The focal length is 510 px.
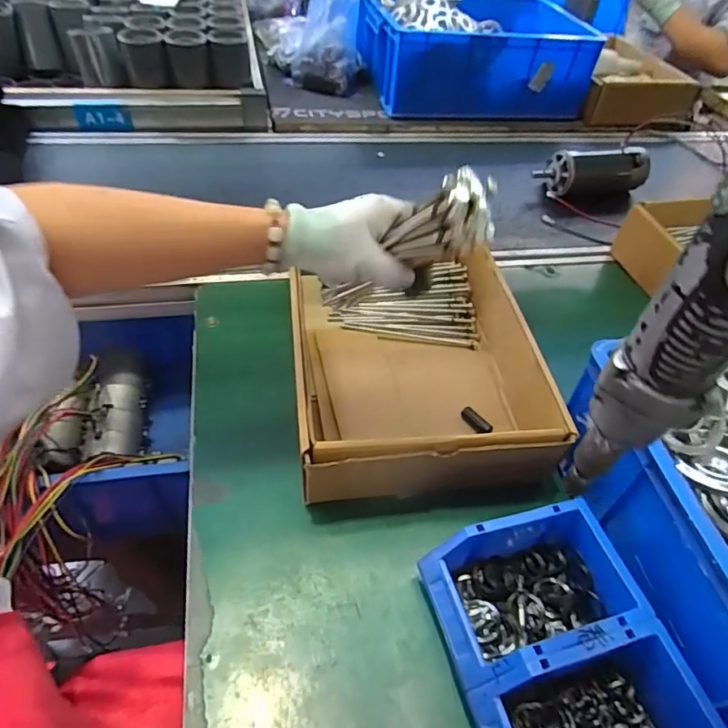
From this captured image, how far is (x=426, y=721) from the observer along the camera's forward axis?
40.5 cm

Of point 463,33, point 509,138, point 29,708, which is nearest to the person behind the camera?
point 29,708

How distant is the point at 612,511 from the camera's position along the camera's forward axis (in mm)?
487

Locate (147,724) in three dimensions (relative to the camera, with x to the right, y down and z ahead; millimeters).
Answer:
(-185, 308, 440)

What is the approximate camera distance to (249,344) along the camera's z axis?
65.2 centimetres

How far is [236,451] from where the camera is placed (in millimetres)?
542

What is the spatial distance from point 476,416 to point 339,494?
0.18 m

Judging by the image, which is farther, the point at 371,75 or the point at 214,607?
the point at 371,75

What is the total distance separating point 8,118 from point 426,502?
1015 millimetres

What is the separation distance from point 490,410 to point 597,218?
23.04 inches

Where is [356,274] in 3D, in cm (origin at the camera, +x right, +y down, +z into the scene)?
(-0.6, -7.1, 40.5)

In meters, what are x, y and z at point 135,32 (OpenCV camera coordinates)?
(-0.439, -0.637, 0.989)

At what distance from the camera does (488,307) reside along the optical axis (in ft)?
2.08

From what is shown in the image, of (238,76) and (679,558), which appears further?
(238,76)

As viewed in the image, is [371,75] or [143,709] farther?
[371,75]

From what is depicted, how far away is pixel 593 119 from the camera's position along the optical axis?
1.20 meters

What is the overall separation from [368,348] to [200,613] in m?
0.35

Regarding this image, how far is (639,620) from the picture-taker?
40.0cm

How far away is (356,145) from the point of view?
42.80 inches

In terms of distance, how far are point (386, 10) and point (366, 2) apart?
0.166 ft

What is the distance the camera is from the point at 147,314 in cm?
73.8

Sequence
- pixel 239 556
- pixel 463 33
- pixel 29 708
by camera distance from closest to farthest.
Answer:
pixel 29 708, pixel 239 556, pixel 463 33

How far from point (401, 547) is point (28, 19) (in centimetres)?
130.4
